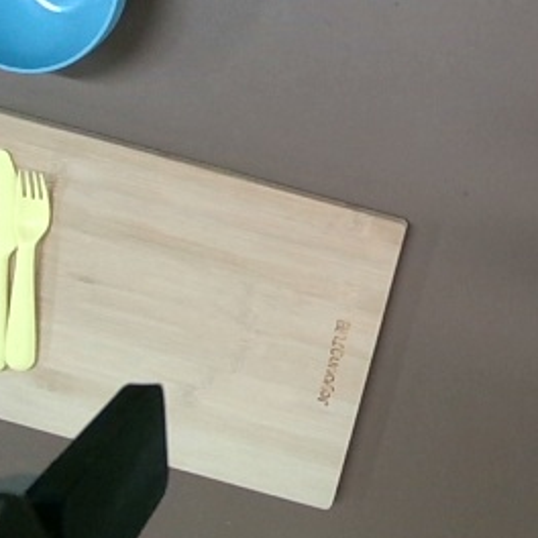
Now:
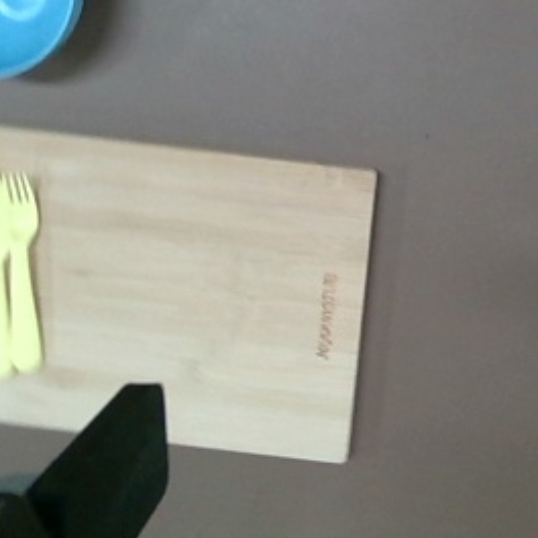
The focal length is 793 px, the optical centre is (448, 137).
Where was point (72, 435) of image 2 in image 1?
[63, 437]
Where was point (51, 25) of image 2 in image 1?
[89, 24]
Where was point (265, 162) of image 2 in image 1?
[293, 197]
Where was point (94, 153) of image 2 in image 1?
[116, 161]
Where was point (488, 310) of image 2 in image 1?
[500, 380]
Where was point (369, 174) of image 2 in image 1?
[399, 225]
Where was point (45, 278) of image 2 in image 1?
[49, 279]
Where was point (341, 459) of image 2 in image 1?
[327, 505]
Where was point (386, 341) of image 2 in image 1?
[390, 394]
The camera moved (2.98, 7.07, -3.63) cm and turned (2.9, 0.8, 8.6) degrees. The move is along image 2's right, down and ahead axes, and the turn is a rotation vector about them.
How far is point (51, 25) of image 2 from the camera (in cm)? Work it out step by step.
Match in image 1: (89, 24)
Lens distortion: small
Corrected for the turn = (89, 24) rotated by (-2.9, -0.8, -8.6) degrees = (67, 120)
Shift in y = 120 - 25 = 95 px
Pixels from centre = 120 - 137 = -17 px
Depth = (focal length * move down - pixels from centre * move ahead) / shift = (793 * 7.07 - (-17) * (-3.63)) / 95 = (5606.51 - 61.71) / 95 = 5544.8 / 95 = 58.4 cm
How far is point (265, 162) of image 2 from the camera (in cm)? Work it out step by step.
Match in image 1: (293, 197)
Lens distortion: small
Corrected for the turn = (293, 197) rotated by (-2.9, -0.8, -8.6) degrees = (294, 261)
Shift in y = 261 - 162 = 99 px
Pixels from centre = 261 - 137 = 124 px
Depth = (focal length * move down - pixels from centre * move ahead) / shift = (793 * 7.07 - 124 * (-3.63)) / 99 = (5606.51 - (-450.12)) / 99 = 6056.63 / 99 = 61.2 cm
